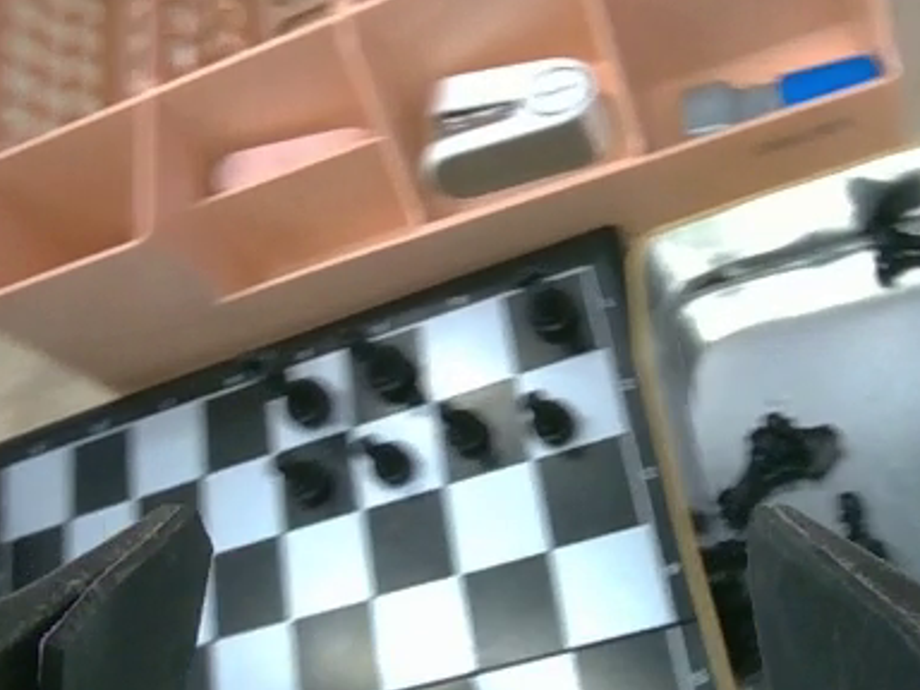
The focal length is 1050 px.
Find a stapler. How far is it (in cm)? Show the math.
Position in the image: (521, 116)
Edges: (432, 143), (605, 104)
Size in the image = √((605 - 432)² + (143 - 104)²) = 177 px
Actual size ≈ 6.1 cm
Distance from the camera = focal length × actual size / size in the image = 1050 × 6.1 / 177 = 36.2 cm
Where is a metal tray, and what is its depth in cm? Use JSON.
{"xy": [909, 362], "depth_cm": 32.4}
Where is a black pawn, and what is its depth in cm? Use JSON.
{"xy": [547, 415], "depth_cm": 34.0}
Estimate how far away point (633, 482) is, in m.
0.329
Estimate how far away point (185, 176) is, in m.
0.377
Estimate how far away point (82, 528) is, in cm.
40.3
